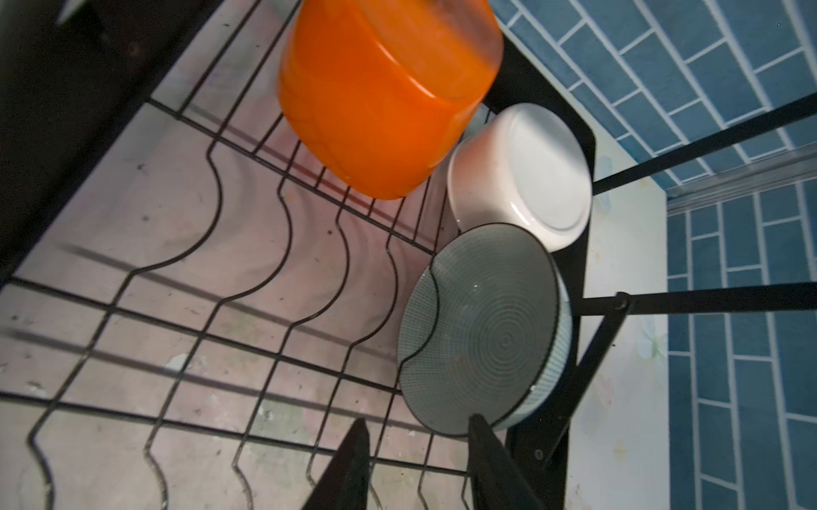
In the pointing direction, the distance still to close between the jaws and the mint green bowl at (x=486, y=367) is 2.5 in.
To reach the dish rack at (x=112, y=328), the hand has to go left.
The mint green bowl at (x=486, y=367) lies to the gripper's right.
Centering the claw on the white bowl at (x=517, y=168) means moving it 2.7 in to the right and 2.2 in up.
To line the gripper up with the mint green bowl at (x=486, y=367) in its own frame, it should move 1.6 in to the right and 1.5 in down.
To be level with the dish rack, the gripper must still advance 1.9 in.
